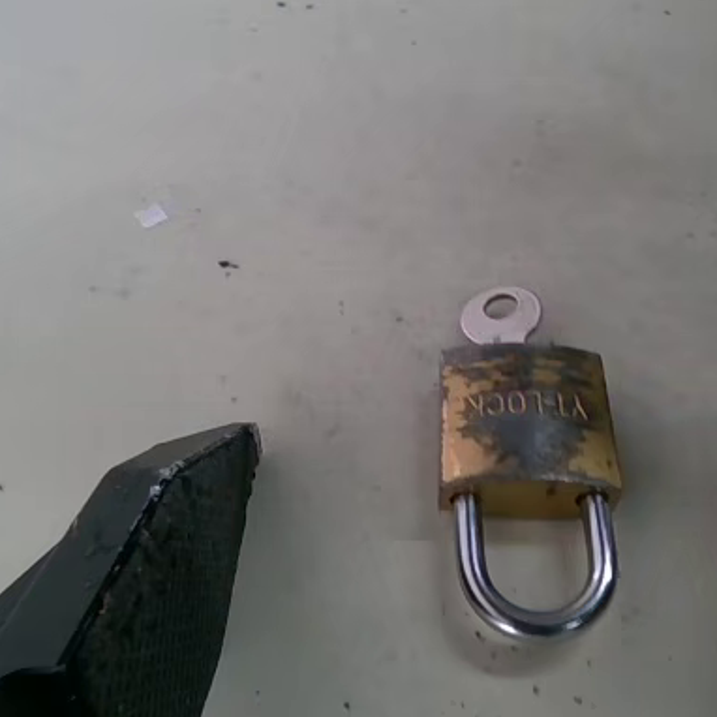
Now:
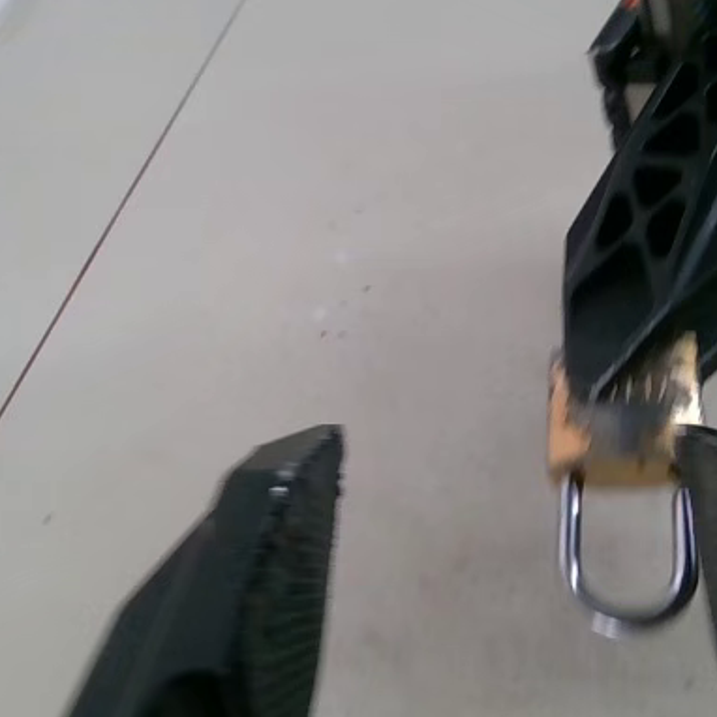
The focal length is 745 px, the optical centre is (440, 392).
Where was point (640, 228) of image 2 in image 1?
moved
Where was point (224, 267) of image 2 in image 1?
out of view
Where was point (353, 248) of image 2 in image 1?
out of view
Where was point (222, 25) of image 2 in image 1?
out of view
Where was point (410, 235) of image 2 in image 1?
out of view
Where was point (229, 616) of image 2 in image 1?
on the gripper
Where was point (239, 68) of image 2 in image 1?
out of view
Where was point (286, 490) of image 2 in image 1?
on the gripper
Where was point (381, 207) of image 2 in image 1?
out of view
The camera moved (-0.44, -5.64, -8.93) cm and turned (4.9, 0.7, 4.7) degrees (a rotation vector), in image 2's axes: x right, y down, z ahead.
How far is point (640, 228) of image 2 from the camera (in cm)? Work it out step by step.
Same point in image 1: it moved, so can't triangulate
Depth by eye ≈ 11.5 cm
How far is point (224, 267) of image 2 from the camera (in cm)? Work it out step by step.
Same point in image 1: out of view, so can't triangulate
Depth by eye ≈ 29.6 cm
